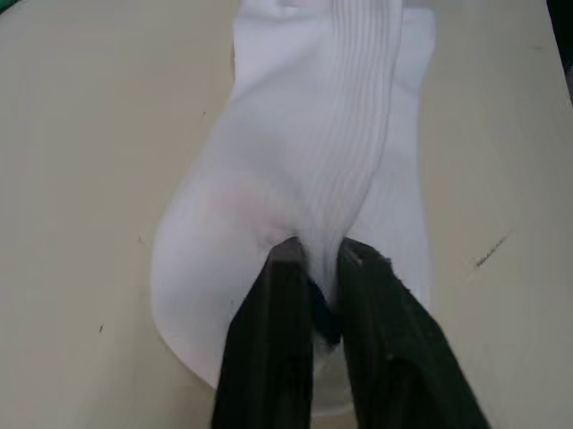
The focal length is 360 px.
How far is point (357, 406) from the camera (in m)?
0.071
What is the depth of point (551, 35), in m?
0.196
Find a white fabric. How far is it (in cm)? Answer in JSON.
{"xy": [287, 167], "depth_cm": 10.9}
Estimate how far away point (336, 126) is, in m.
0.120
